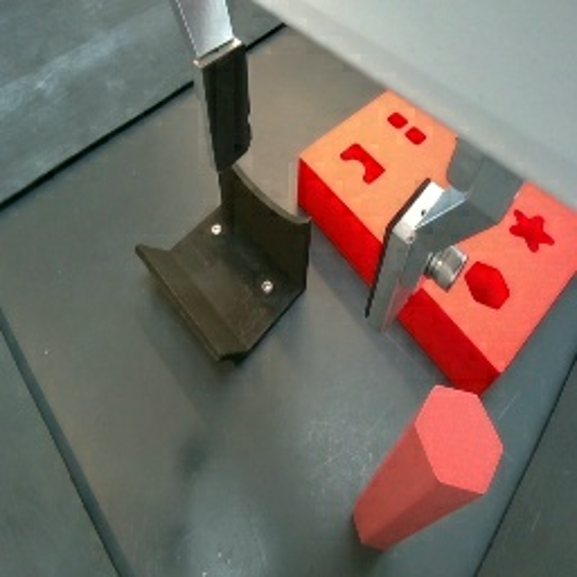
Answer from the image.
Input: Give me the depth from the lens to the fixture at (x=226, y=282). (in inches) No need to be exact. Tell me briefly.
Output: Maybe 13 in.
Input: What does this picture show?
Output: It shows a robot gripper above a dark surface with a black holder, a red block with shaped cutouts and a red hexagonal peg.
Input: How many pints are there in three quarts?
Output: Six pints
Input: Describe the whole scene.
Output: A gripper with metal and black fingers hangs over a dark grey surface. Below it are a black curved holder with small screws, a red block with shaped holes in its top, and a separate red six-sided peg.
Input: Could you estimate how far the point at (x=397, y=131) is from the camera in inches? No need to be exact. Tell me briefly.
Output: Looks like 15 in.
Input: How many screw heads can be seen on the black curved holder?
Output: Two
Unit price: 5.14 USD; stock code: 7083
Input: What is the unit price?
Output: 5.14 USD
